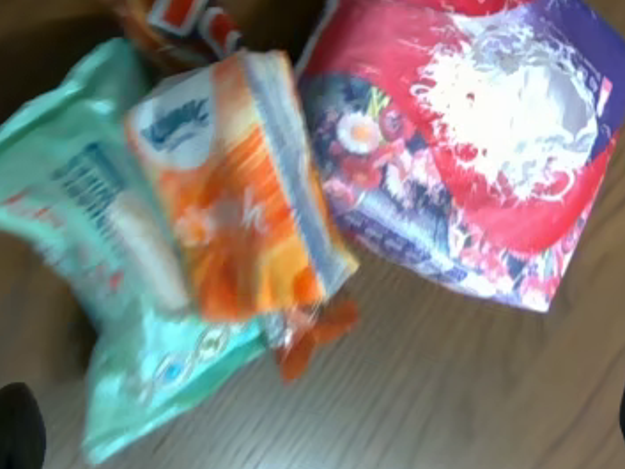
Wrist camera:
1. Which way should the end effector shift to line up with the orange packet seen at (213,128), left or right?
left
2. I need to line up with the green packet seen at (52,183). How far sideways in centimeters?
7.9 to the left
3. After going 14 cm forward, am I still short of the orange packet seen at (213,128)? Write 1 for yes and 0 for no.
0
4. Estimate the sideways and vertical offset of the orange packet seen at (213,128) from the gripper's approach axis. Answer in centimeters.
2.9 to the left, then 2.6 up
